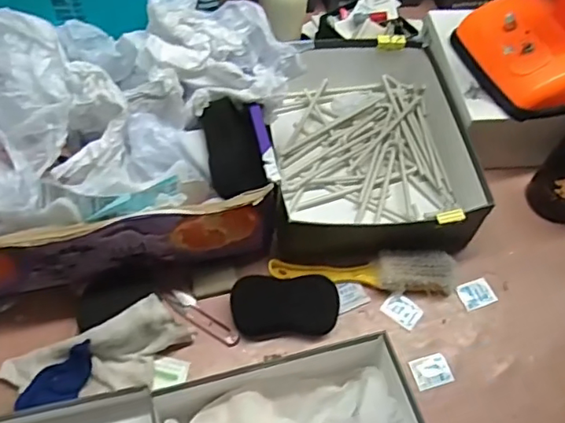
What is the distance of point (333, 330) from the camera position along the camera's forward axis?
68.3cm

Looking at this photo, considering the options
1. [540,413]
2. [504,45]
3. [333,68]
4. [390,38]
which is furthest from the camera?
[333,68]

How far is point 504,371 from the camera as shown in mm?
656

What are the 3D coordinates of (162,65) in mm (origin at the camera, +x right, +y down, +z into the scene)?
(-132, -160, 627)

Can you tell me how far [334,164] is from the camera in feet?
2.64

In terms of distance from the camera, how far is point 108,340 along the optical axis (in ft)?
2.03

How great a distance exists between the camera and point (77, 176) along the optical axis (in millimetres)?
636

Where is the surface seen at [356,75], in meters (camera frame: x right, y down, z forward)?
(0.118, -0.218, 0.915)

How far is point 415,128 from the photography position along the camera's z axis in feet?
2.71

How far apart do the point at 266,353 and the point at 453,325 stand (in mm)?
234

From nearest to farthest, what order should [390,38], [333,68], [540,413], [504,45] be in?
[540,413], [504,45], [390,38], [333,68]

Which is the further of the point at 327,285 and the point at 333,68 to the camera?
the point at 333,68

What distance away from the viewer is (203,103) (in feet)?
2.12

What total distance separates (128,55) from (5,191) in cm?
19.9

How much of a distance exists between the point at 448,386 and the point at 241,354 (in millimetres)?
242

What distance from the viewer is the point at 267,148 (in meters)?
0.63

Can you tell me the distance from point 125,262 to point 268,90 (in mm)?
265

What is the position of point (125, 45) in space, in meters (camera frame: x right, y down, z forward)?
(-0.173, -0.184, 0.629)

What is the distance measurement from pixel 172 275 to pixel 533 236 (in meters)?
0.48

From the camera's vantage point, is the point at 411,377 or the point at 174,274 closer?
the point at 411,377

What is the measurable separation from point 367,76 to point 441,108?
0.14m

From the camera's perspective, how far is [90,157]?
62.3 centimetres

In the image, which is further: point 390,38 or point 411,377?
point 390,38
